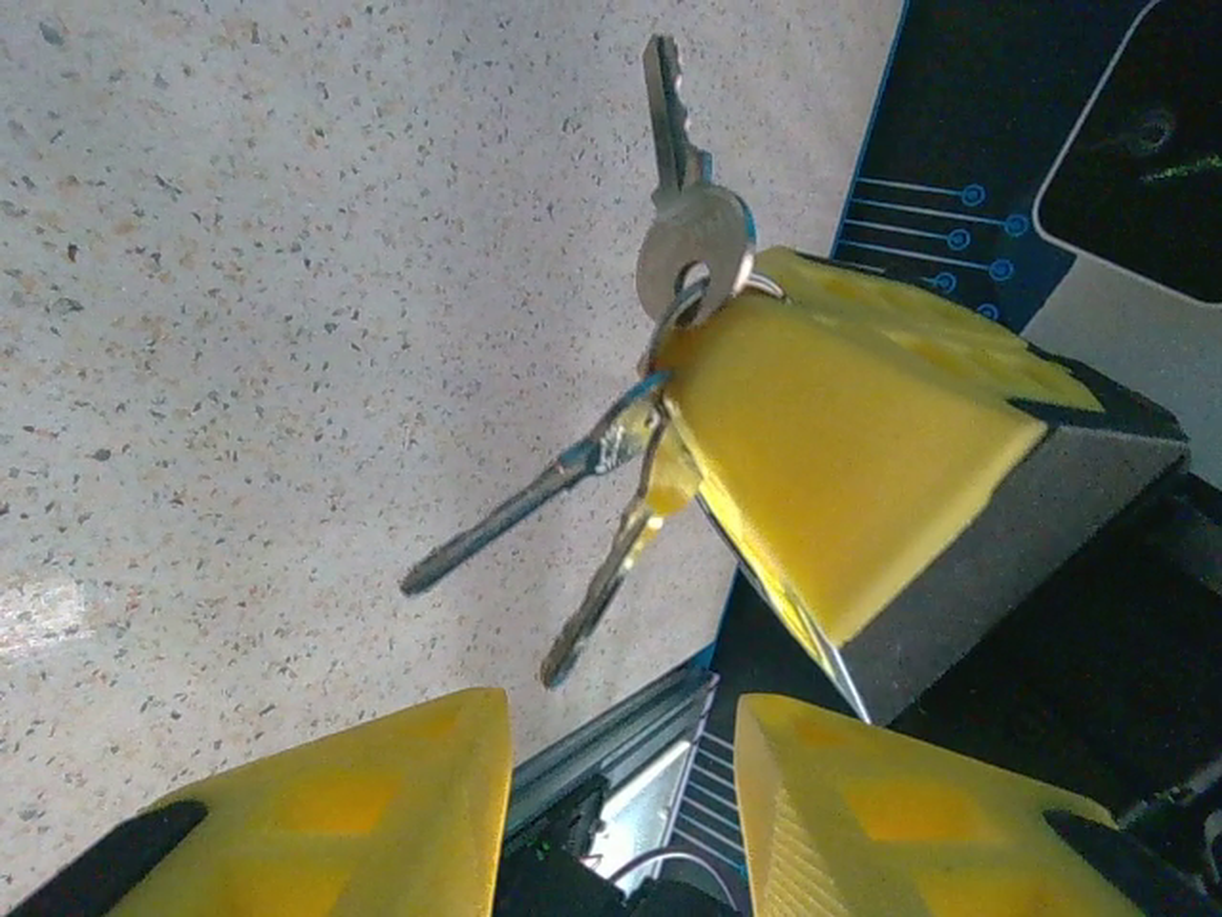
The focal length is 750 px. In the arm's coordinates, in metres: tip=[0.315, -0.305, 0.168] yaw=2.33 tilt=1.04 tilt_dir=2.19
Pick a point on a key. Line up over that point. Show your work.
Key: pixel (678, 220)
Where the gripper would land: (16, 414)
Error right in the picture ≈ 0.025 m
Error up in the picture ≈ 0.056 m
Picture right, in the arm's axes = (cos(yaw), sin(yaw)) = (cos(2.33), sin(2.33)) = (-0.688, 0.725)
Picture up, in the arm's axes = (-sin(yaw), cos(yaw)) = (-0.725, -0.688)
Move = error right × picture right + error up × picture up = 0.025 × (-0.688, 0.725) + 0.056 × (-0.725, -0.688) = (-0.058, -0.020) m
Goal = tip + move = (0.315, -0.305) + (-0.058, -0.020) = (0.257, -0.325) m
Length of the move = √((-0.058)² + (-0.020)²) = 0.061 m
Lined up before the move (within 0.02 m)? 0.061 ≥ 0.02, so no
